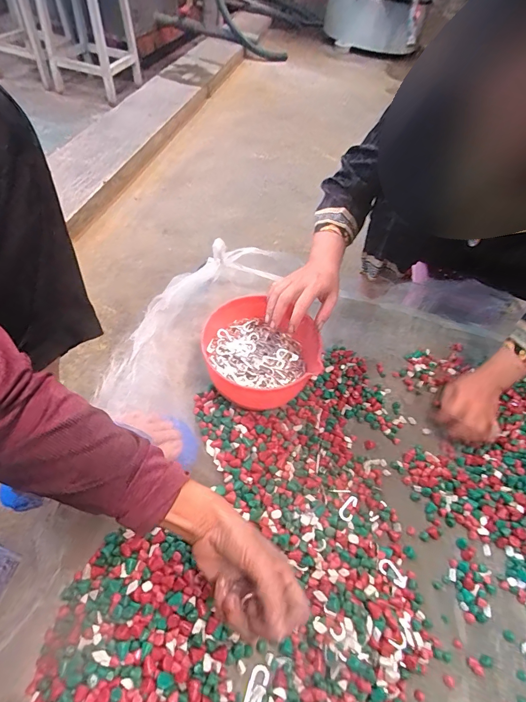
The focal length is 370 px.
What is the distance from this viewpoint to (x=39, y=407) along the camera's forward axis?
0.287m

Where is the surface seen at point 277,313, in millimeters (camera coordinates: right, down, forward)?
(22, -56, 552)

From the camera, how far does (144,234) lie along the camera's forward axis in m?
1.062

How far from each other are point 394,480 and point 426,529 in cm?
7.6

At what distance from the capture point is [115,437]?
321mm

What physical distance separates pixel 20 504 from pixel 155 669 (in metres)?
0.258

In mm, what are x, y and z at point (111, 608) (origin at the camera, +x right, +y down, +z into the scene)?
(-171, 290, 413)

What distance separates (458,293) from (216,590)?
2.578 ft

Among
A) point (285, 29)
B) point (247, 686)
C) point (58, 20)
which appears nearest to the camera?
point (247, 686)

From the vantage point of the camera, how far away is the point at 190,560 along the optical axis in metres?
0.438

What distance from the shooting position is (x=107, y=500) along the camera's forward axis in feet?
1.026

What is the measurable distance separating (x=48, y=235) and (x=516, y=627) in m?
0.677

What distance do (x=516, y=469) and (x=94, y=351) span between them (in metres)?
0.815

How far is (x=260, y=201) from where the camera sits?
125.8 cm

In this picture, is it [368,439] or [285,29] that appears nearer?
[368,439]

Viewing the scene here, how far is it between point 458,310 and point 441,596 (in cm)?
57.6

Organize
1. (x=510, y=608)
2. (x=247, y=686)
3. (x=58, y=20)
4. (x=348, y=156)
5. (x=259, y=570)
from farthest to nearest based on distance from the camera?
1. (x=58, y=20)
2. (x=348, y=156)
3. (x=510, y=608)
4. (x=247, y=686)
5. (x=259, y=570)

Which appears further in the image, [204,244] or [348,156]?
[204,244]

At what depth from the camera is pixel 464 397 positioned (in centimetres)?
61.3

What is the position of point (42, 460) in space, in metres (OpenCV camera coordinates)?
(-0.173, 0.086, 0.288)

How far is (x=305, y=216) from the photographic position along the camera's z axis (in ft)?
3.827

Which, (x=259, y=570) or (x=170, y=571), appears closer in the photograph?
(x=259, y=570)

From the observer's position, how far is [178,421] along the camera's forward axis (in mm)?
542
